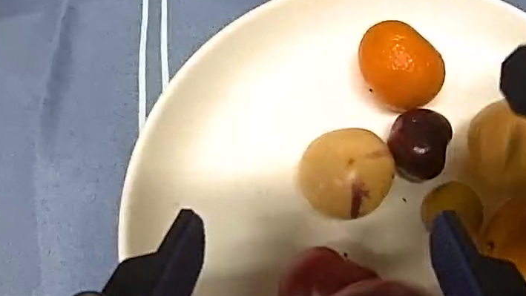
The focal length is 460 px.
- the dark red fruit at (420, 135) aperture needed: 3 centimeters
